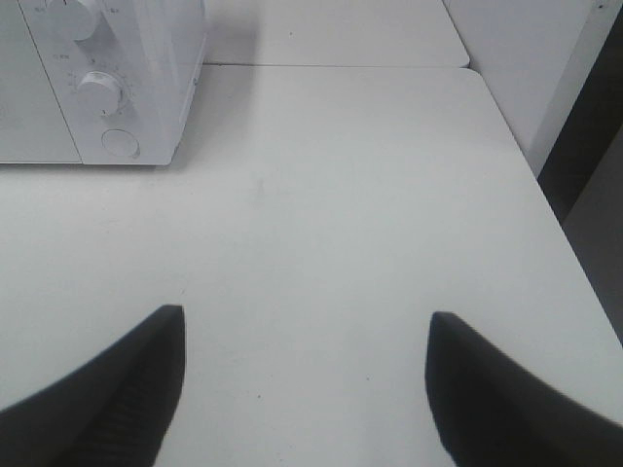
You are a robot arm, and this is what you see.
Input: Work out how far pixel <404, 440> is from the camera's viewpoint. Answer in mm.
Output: 337 mm
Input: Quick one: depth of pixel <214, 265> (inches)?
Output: 17.3 in
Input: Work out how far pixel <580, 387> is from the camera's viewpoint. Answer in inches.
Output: 14.5 in
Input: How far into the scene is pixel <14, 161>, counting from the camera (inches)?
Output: 19.9 in
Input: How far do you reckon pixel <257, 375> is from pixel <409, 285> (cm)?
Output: 15.3 cm
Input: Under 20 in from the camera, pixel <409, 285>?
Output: yes
